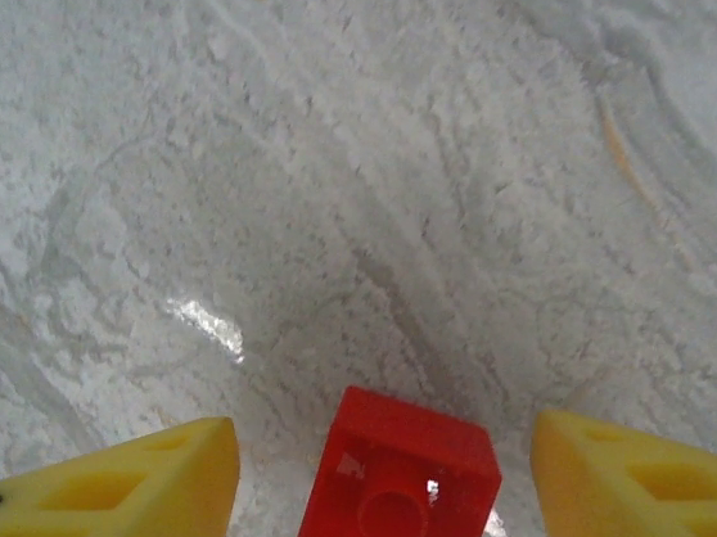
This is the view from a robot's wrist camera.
Query: fingertips—the red lego at [397, 486] distance?
Result: 8 millimeters.
